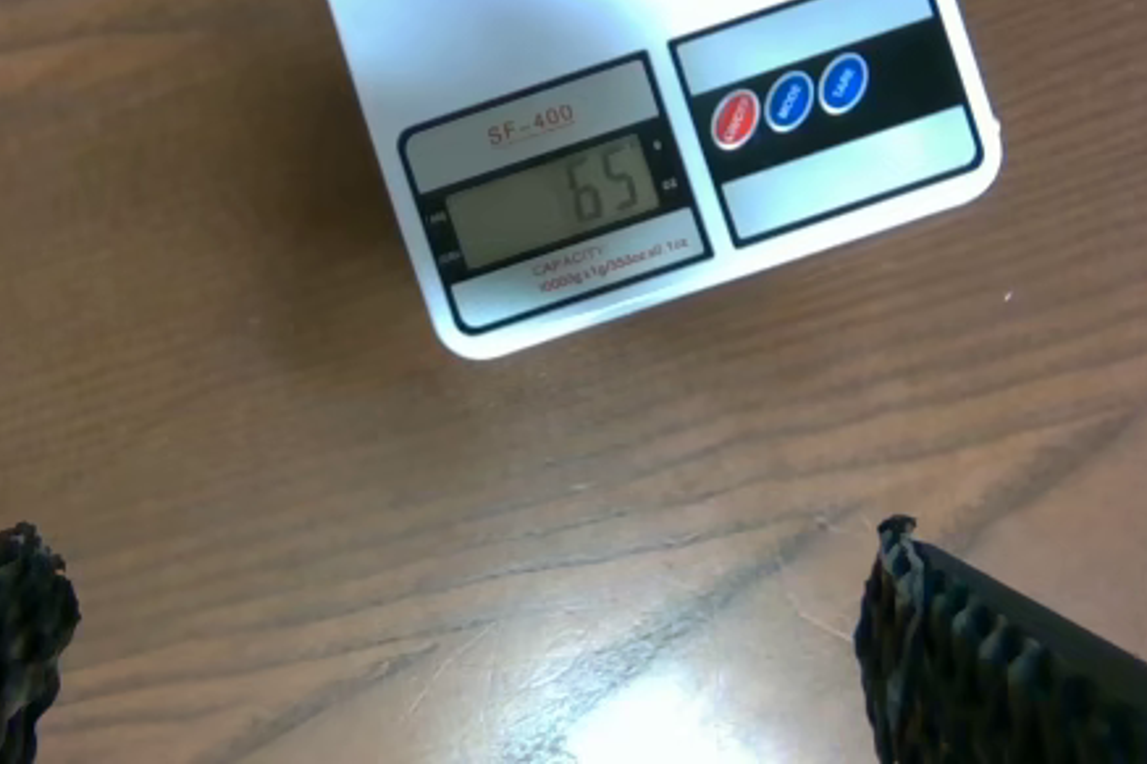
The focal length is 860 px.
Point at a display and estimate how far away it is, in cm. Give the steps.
Position in the image: (586, 190)
Endpoints: (458, 233), (650, 169)
Size in the image = sqrt((650 - 458)^2 + (233 - 169)^2) = 202 px
True size ≈ 5.1 cm
Distance from the camera = focal length * true size / size in the image = 860 * 5.1 / 202 = 21.7 cm
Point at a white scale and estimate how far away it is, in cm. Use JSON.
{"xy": [657, 40], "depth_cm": 21.6}
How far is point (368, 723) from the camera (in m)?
0.224
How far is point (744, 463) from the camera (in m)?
0.225
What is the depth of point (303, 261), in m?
0.238
